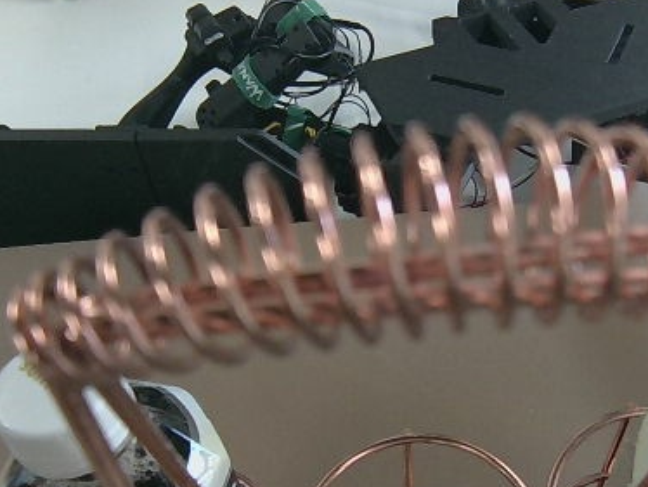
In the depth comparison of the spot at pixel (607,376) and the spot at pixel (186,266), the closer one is the spot at pixel (186,266).
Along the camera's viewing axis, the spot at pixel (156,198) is 54.4cm out.
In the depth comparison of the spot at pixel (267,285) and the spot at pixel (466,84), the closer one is the spot at pixel (267,285).
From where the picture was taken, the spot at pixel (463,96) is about 54.6cm away.
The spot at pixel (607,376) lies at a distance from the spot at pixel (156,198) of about 30.6cm.
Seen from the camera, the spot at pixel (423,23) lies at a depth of 81.5cm.
